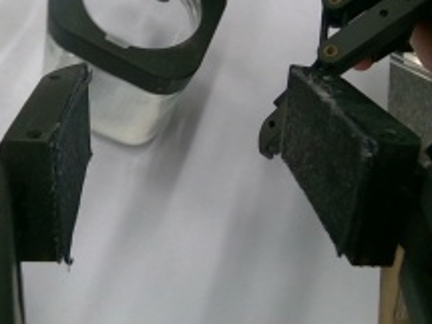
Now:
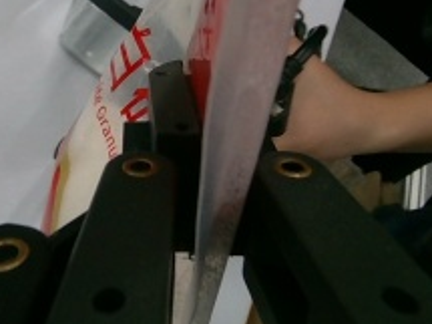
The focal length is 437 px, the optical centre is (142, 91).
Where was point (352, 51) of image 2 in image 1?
hidden
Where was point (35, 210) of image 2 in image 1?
out of view
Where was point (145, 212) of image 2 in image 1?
on the gripper
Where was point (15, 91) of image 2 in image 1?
out of view
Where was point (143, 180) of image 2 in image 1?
on the gripper
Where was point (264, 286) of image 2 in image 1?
on the gripper
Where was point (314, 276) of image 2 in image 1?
on the gripper
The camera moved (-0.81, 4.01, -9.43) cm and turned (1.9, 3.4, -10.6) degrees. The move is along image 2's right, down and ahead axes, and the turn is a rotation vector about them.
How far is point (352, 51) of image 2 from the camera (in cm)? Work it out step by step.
Same point in image 1: hidden, so can't triangulate
Depth by eye ≈ 150.6 cm
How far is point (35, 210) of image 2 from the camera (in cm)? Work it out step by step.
Same point in image 1: out of view, so can't triangulate
Depth by eye ≈ 28.0 cm
